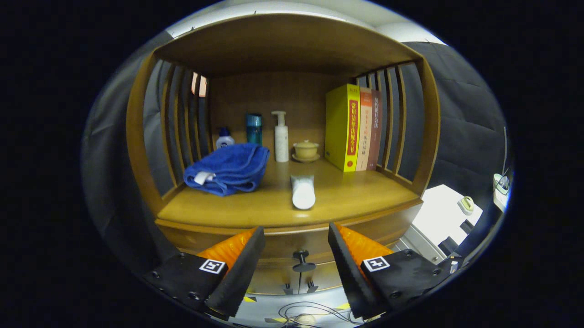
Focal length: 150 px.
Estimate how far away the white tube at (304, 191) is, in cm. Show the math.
Physical size ~ 3.9 cm
Edges: (292, 193), (314, 191)
Apparent size = sqrt((314 - 292)**2 + (193 - 191)**2) = 22 px
Depth = focal length * physical size / apparent size = 150 * 3.9 / 22 = 26.6 cm
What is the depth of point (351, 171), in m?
0.41
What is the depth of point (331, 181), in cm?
34.0
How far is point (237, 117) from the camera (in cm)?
44.7
